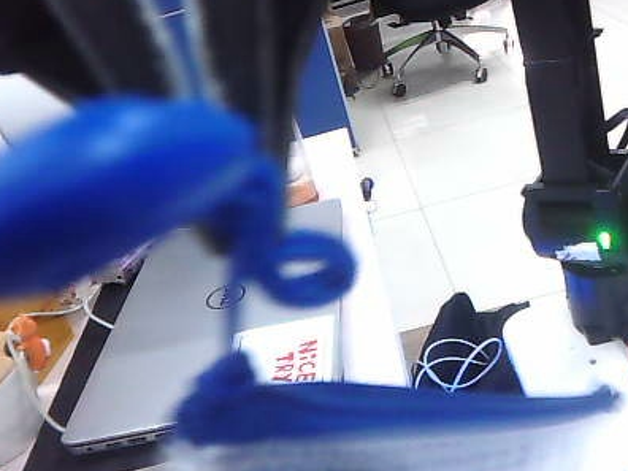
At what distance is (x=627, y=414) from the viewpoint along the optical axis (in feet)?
1.648

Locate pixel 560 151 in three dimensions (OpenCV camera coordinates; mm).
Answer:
(161, -55, 464)

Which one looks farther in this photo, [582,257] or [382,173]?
[382,173]

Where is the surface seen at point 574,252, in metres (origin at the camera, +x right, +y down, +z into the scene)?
(0.183, 0.012, 0.504)

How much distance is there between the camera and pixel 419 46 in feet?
11.030

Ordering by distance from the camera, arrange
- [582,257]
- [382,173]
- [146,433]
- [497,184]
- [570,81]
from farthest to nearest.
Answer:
[382,173] → [497,184] → [146,433] → [582,257] → [570,81]

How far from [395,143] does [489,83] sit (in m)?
0.596

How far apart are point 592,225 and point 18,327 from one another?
472mm

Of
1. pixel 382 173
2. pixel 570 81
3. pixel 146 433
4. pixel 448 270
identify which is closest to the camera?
pixel 570 81

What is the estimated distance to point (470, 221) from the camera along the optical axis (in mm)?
2157

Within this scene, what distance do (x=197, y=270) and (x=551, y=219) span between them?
15.82 inches

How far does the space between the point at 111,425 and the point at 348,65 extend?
286.9 centimetres

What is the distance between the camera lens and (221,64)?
0.070 meters

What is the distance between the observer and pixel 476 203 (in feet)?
7.311

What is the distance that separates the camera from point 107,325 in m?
0.762

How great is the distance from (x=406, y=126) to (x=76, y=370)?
91.69 inches

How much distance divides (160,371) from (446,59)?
3086mm

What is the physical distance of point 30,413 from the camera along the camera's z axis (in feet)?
2.094

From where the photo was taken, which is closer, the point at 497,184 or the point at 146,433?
the point at 146,433

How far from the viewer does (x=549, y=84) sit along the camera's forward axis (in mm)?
445

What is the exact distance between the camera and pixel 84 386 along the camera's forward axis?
0.687 m

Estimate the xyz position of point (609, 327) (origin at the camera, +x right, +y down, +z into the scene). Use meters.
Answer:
(0.216, 0.067, 0.529)

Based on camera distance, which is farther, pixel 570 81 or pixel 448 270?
pixel 448 270
